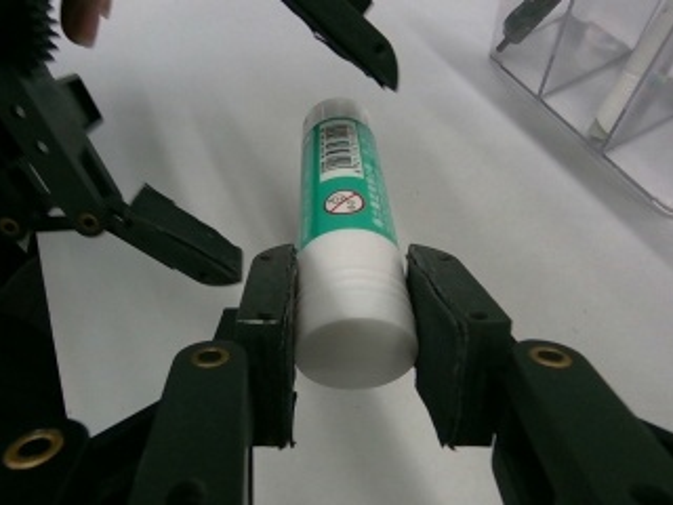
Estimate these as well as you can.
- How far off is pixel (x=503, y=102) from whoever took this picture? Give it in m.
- 0.237 m
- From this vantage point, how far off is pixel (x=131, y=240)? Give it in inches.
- 5.3 in
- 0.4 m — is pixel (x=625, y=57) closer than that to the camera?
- Yes
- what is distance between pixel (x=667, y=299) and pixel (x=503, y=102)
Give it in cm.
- 11.8 cm
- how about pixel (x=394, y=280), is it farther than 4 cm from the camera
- Yes
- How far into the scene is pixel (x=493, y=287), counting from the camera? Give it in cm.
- 19.1 cm
